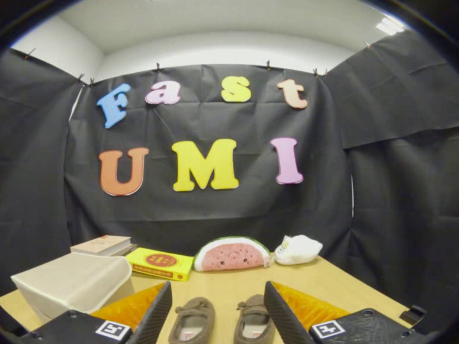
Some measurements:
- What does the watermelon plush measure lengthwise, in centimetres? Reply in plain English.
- Approximately 28.4 cm.
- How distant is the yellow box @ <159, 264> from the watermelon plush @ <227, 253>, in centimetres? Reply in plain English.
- ~26.4 cm
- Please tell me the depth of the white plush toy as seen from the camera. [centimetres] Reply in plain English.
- Somewhere near 68.5 cm.
